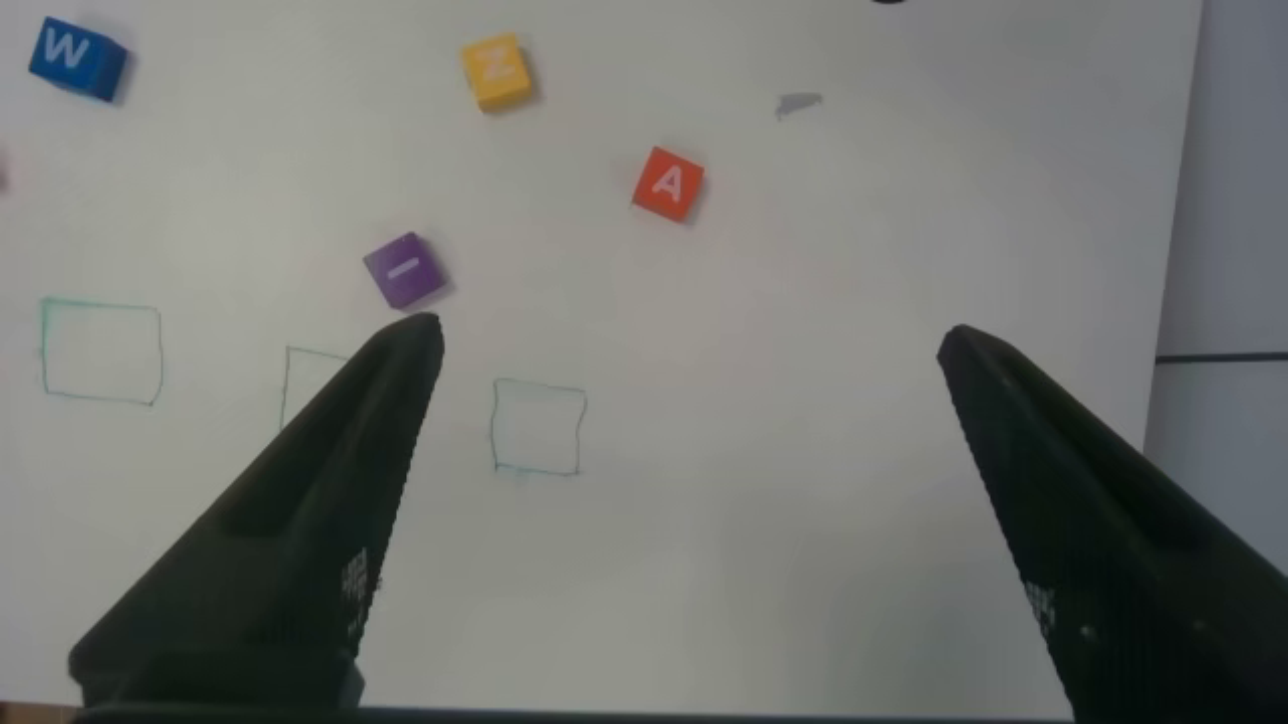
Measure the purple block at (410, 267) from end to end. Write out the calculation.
True size ≈ 3.1 cm
Endpoints: (379, 285), (432, 255)
Apparent size = √((432 − 379)² + (285 − 255)²) = 61 px
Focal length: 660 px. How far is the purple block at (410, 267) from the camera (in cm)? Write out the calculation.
Depth = focal length × true size ÷ apparent size = 660 × 3.1 ÷ 61 = 33.5 cm
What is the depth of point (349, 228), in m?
0.35
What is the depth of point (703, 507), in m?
0.37
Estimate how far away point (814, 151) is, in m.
0.37
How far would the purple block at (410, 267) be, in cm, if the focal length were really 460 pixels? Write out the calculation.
Depth = focal length × true size ÷ apparent size = 460 × 3.1 ÷ 61 = 23.4 cm
